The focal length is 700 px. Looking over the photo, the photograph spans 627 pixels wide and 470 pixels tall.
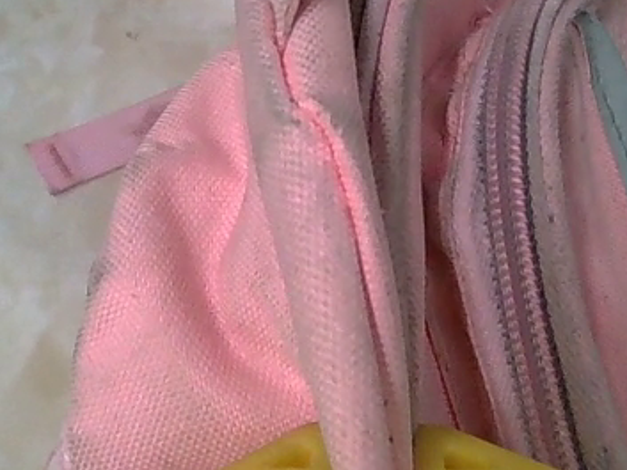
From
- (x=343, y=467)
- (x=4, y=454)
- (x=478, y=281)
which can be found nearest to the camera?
(x=343, y=467)

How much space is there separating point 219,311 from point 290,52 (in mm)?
37

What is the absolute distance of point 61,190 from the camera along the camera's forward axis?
1.049ft

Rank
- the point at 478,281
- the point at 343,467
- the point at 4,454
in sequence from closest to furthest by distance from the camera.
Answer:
the point at 343,467
the point at 478,281
the point at 4,454

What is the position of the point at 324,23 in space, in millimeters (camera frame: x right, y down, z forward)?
(1, -27, 89)

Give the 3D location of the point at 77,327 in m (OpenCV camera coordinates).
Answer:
(-0.101, 0.039, 0.309)

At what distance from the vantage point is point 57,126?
0.325 meters

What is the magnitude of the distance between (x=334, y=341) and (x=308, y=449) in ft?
0.061

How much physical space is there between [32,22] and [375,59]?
0.286m

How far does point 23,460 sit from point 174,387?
23.3cm

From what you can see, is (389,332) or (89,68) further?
(89,68)

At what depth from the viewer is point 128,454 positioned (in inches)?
3.68

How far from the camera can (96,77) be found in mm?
335

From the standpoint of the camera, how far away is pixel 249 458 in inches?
3.27

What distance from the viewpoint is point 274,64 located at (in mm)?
86

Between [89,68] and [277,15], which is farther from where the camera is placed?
[89,68]

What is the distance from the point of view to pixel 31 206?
31.5 centimetres

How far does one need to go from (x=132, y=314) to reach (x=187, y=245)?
0.012 m

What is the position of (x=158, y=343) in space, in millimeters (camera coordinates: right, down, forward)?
(-21, 15, 98)

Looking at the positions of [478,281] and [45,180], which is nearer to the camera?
[478,281]

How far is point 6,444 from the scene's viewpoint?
0.962ft

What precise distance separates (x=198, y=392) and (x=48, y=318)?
235mm

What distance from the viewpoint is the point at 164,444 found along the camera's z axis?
93 millimetres
